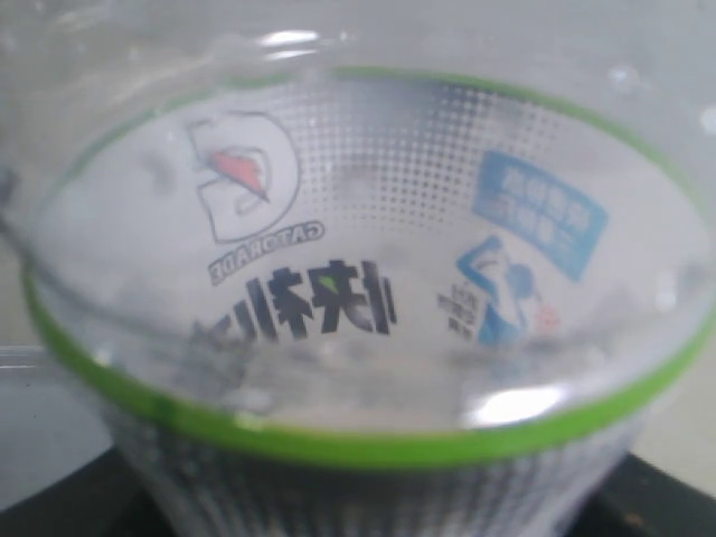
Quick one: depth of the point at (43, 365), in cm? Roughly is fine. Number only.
32
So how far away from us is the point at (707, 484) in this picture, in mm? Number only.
259
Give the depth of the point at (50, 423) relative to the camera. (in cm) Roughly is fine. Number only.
29
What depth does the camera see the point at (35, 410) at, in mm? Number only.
293
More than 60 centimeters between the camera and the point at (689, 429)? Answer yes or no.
No
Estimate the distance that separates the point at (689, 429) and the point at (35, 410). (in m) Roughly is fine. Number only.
0.34
